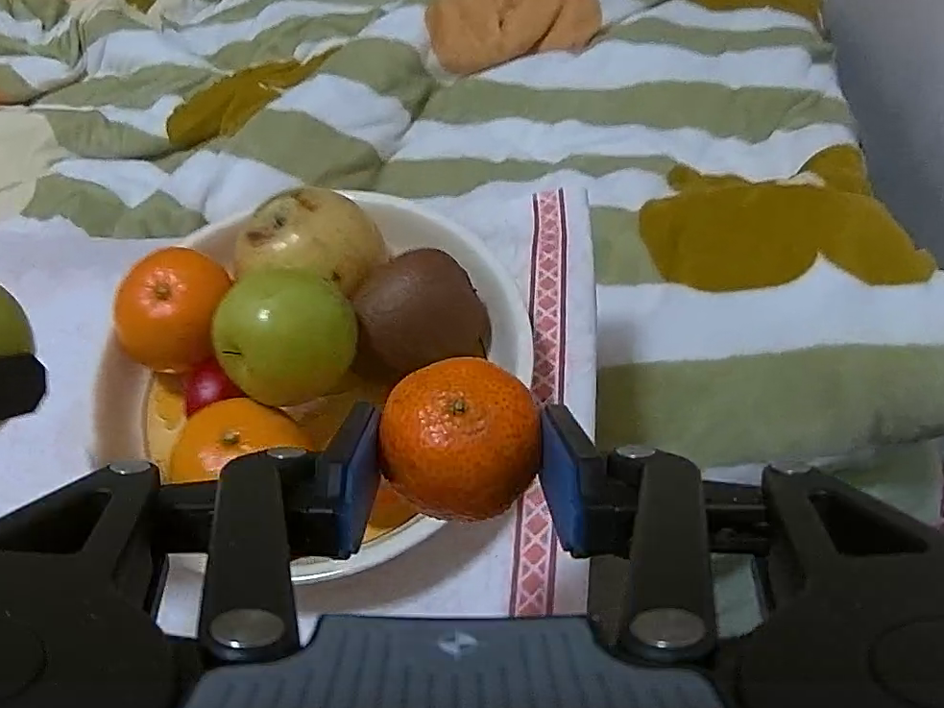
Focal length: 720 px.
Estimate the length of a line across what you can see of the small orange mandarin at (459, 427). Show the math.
Real size ≈ 3.2 cm
Edges: (459, 356), (459, 521)
Size in pixels = 521 - 356 = 165 px
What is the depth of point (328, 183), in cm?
68.6
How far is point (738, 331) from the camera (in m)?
0.450
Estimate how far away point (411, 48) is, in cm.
78.7
